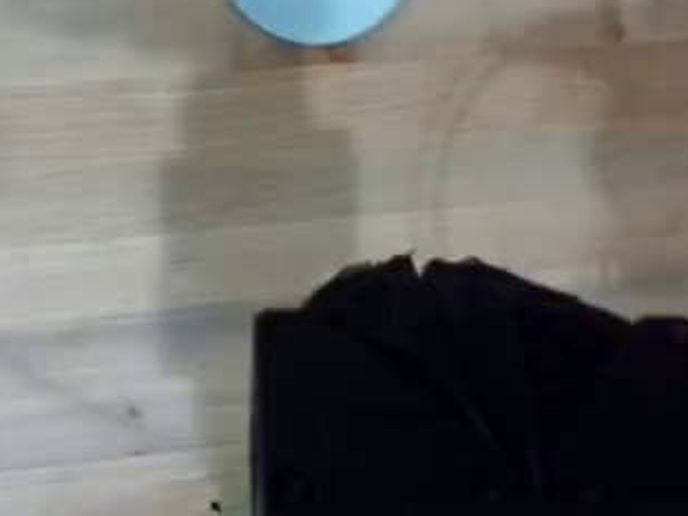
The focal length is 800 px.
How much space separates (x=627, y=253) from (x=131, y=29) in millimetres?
337

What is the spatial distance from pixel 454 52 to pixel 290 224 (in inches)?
5.54

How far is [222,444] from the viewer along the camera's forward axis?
19.91 inches

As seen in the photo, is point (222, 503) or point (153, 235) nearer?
point (153, 235)

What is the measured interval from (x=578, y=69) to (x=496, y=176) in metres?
0.080

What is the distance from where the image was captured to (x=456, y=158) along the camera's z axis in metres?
0.500

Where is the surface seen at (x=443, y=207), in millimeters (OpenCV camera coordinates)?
(60, -31, 505)

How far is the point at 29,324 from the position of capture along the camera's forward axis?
0.461 m

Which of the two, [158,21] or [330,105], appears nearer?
[158,21]

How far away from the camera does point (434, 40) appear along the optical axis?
0.481 metres

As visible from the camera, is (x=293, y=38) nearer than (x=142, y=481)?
Yes

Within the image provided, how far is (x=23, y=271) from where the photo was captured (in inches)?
17.84

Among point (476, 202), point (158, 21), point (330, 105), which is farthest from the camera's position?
point (476, 202)

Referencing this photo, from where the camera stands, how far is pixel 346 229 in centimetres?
49.4

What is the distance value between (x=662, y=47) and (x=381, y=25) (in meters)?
0.175

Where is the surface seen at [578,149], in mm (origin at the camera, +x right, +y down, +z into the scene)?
(142, -67, 516)

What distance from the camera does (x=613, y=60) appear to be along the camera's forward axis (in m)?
0.509

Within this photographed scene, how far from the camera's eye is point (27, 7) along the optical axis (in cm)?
42.4

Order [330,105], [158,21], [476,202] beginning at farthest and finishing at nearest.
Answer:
[476,202] > [330,105] > [158,21]

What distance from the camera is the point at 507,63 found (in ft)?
1.623

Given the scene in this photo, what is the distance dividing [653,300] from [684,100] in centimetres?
12.7

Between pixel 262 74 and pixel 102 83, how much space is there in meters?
0.092

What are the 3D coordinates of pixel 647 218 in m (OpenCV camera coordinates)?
(0.188, -0.026, 0.537)
